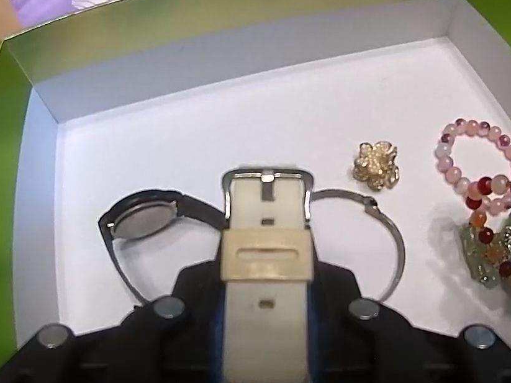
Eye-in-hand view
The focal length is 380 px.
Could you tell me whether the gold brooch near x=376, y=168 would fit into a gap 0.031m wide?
Yep

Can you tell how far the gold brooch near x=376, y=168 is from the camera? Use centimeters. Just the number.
17.6

